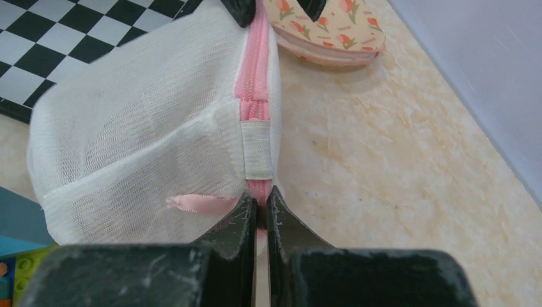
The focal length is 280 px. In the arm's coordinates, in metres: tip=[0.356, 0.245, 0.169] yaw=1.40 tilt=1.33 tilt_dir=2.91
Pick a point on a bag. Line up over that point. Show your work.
Bag: at (154, 130)
Going straight down, the gripper lands at: (263, 193)
Gap right in the picture ≈ -0.058 m
Gap up in the picture ≈ 0.024 m
Picture right, in the arm's axes = (cos(yaw), sin(yaw)) = (cos(1.40), sin(1.40)) = (0.170, 0.985)
Picture up, in the arm's axes = (-sin(yaw), cos(yaw)) = (-0.985, 0.170)
Move = gap right * picture right + gap up * picture up = -0.058 * (0.170, 0.985) + 0.024 * (-0.985, 0.170) = (-0.034, -0.053) m
Goal = tip + move = (0.356, 0.245) + (-0.034, -0.053) = (0.322, 0.192) m
Distance to move = sqrt((-0.034)^2 + (-0.053)^2) = 0.063 m
Lined up before the move (within 0.02 m)? 0.063 >= 0.02, so no
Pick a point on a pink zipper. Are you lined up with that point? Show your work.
Pink zipper: at (251, 86)
Going straight down, the gripper lands at: (263, 193)
Gap right in the picture ≈ -0.016 m
Gap up in the picture ≈ 0.032 m
Picture right, in the arm's axes = (cos(yaw), sin(yaw)) = (cos(1.40), sin(1.40)) = (0.170, 0.985)
Picture up, in the arm's axes = (-sin(yaw), cos(yaw)) = (-0.985, 0.170)
Move = gap right * picture right + gap up * picture up = -0.016 * (0.170, 0.985) + 0.032 * (-0.985, 0.170) = (-0.034, -0.010) m
Goal = tip + move = (0.356, 0.245) + (-0.034, -0.010) = (0.322, 0.235) m
Distance to move = sqrt((-0.034)^2 + (-0.010)^2) = 0.035 m
Lined up (within 0.02 m)? 0.035 >= 0.02, so no
